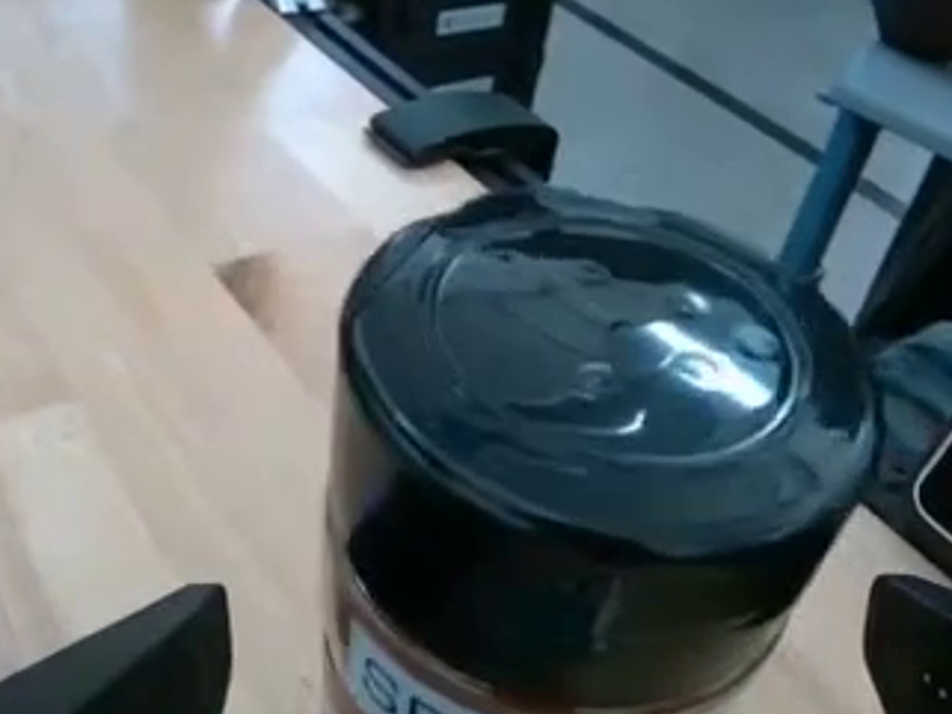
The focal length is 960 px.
So how far away from us is the jar located at (x=579, y=596) in this picture (inches)? -> 3
you need to point at the jar located at (x=579, y=596) - up or down in your camera picture? -> up
